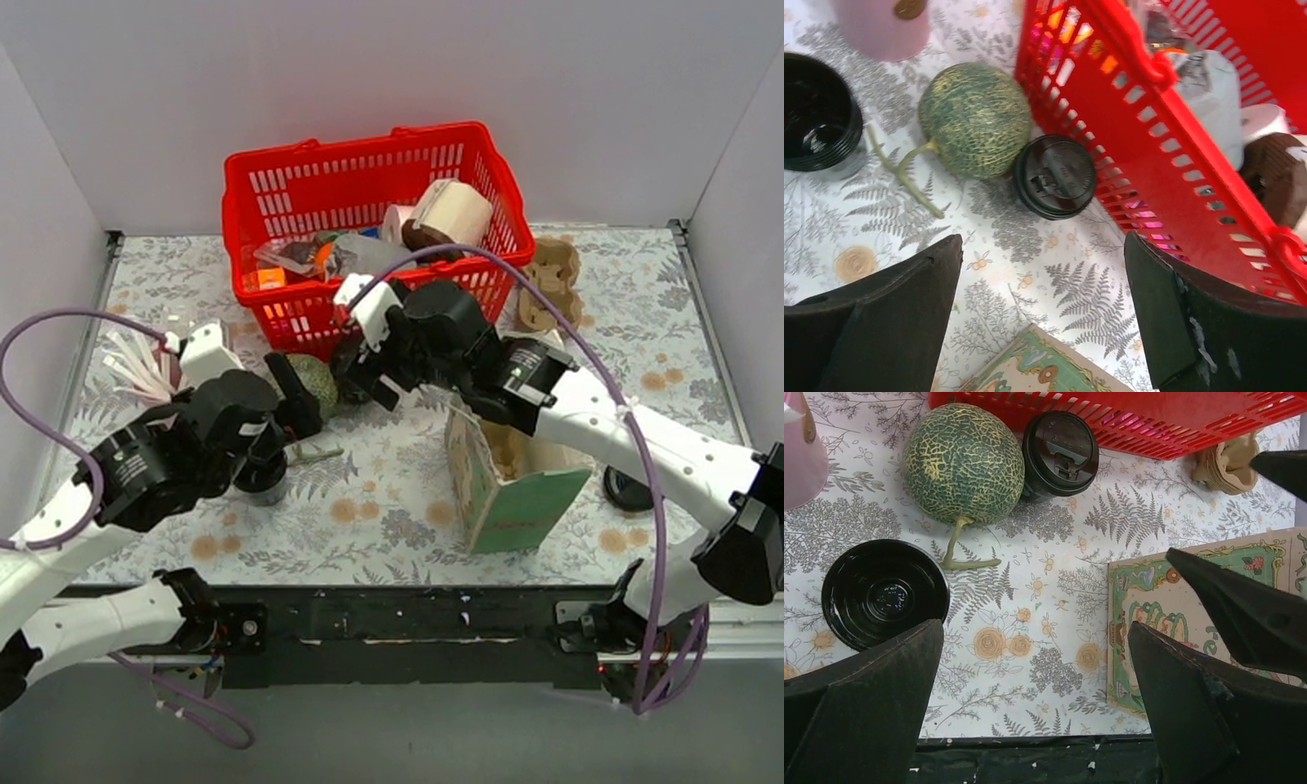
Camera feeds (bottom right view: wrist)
Operator: Where does the coffee at <1060, 453> sit, left or right, with respect to the gripper?
Robot: Right
Operator: How much reach is still needed along the approach axis to get level with the coffee at <1060, 453>? Give it in inches.
Robot: 9.4 in
Operator: Given the gripper's current pointing direction, how far ahead of the fingertips is the pink cup at <800, 449>? Give it in inches.
Robot: 6.5 in
Operator: What's the remaining forward stroke to the black round container at <884, 593>? Give it in inches.
Robot: 4.7 in
Operator: The black round container at <884, 593>: left or right of the hand?
Robot: Left
Operator: To center the gripper on the pink cup at <800, 449>, go left or right?
Robot: Left
